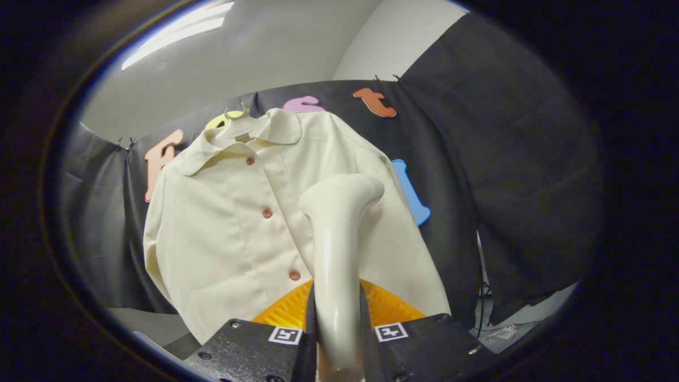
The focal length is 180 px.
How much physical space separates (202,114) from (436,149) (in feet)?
3.87

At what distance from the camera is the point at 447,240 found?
1.973ft

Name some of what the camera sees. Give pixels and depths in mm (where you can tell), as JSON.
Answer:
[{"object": "cream garment steamer", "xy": [337, 240], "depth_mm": 124}, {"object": "hanger", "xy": [236, 127]}, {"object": "ceiling light", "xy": [177, 31]}, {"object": "cream button-front shirt", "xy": [239, 217], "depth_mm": 216}]

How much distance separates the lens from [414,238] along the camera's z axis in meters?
0.23

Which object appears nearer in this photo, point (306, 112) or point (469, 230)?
point (306, 112)

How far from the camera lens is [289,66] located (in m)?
1.73

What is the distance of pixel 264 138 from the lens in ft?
0.91

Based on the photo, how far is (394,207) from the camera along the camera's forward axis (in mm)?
253

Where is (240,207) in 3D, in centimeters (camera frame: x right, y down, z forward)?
(-13.4, 2.4, 22.3)

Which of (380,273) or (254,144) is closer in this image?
(380,273)

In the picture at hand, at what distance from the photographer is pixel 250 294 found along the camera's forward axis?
16.9 centimetres

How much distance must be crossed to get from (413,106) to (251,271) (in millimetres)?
1146

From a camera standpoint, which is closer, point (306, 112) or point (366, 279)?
point (366, 279)

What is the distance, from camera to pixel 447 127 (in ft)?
2.70

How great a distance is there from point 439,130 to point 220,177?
1.00 m

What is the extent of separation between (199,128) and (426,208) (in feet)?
3.48

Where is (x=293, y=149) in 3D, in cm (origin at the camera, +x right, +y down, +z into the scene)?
(-7.6, -8.0, 28.9)

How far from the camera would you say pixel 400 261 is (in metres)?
0.21
